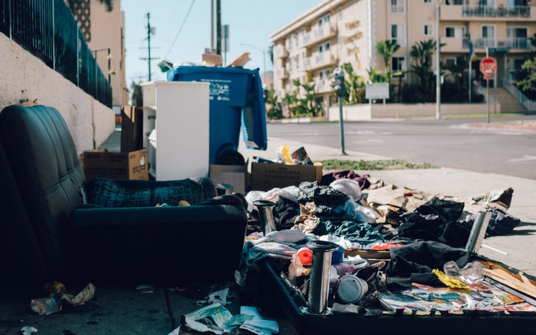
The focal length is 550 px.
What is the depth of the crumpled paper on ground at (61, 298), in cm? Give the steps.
Opposite edges: (30, 305), (94, 286)
Real size ≈ 37.4 cm
Size in the image = √((94 − 30)² + (305 − 286)²) = 67 px
Depth = focal length × real size ÷ size in the image = 550 × 37.4 ÷ 67 = 307.0 cm
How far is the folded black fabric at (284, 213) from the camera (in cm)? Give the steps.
Opposite edges: (281, 196), (281, 230)
Real size ≈ 33.2 cm
Size in the image = 230 − 196 = 34 px
Depth = focal length × real size ÷ size in the image = 550 × 33.2 ÷ 34 = 537.1 cm
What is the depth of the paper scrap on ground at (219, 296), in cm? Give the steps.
Opposite edges: (208, 295), (227, 295)
Real size ≈ 11.5 cm
Size in the image = 227 − 208 = 19 px
Depth = focal length × real size ÷ size in the image = 550 × 11.5 ÷ 19 = 332.9 cm
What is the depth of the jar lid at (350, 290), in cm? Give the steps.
Opposite edges: (337, 289), (368, 289)
Real size ≈ 17.1 cm
Size in the image = 368 − 337 = 31 px
Depth = focal length × real size ÷ size in the image = 550 × 17.1 ÷ 31 = 303.4 cm
